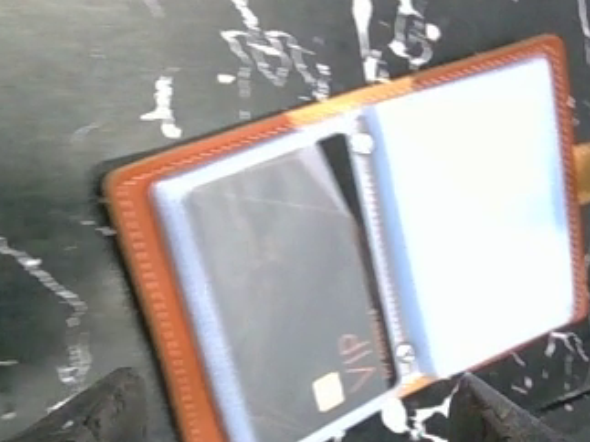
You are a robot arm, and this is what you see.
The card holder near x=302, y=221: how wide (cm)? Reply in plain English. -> For the card holder near x=302, y=221, the width is 9.8 centimetres.
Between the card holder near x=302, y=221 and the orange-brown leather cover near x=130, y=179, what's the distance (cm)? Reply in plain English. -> The actual distance between the card holder near x=302, y=221 and the orange-brown leather cover near x=130, y=179 is close to 5.0 centimetres.
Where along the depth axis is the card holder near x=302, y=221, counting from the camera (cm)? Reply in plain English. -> The camera sees the card holder near x=302, y=221 at a depth of 22.7 centimetres.
